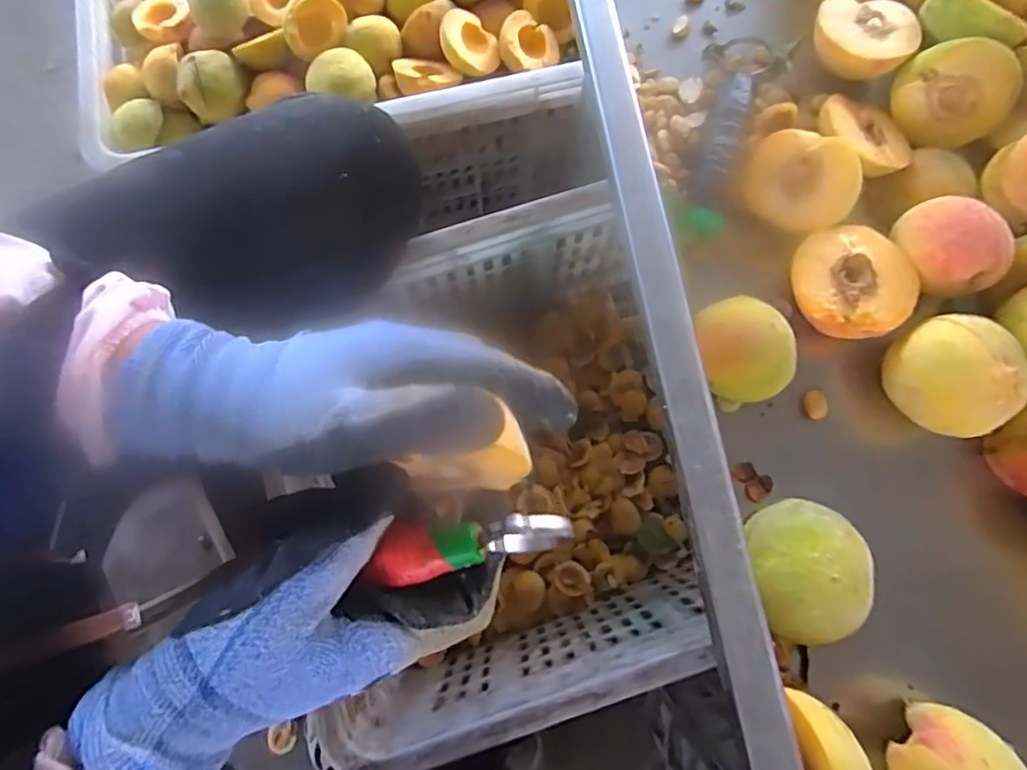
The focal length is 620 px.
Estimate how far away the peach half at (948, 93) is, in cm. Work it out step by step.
Opposite edges: (890, 92), (1020, 92)
Actual span ≈ 7.8 cm
Span in pixels = 1020 − 890 = 130 px
Depth = focal length × actual span / span in pixels = 620 × 7.8 / 130 = 37.2 cm
